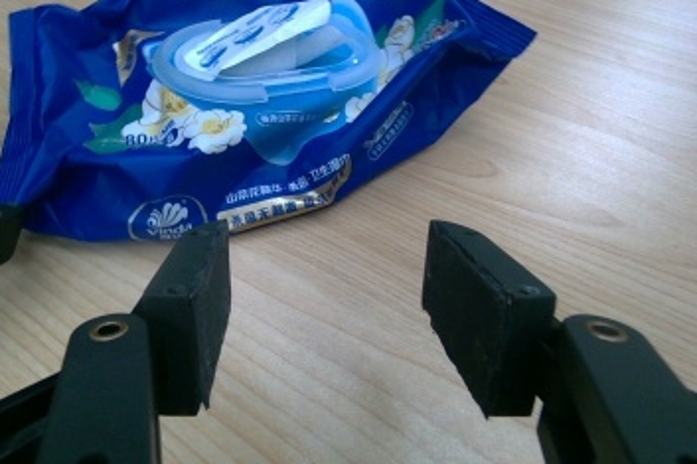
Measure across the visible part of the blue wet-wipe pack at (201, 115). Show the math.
True size ≈ 18.4 cm
Edges: (10, 115), (459, 115)
Size in the image = 459 - 10 = 449 px
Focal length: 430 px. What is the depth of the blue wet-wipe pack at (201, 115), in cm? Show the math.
Depth = focal length * true size / size in the image = 430 * 18.4 / 449 = 17.6 cm
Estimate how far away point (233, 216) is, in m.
0.17
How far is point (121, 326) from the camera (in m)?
0.07
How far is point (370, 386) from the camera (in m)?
0.14
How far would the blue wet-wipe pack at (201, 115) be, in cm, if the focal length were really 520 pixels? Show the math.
Depth = focal length * true size / size in the image = 520 * 18.4 / 449 = 21.3 cm
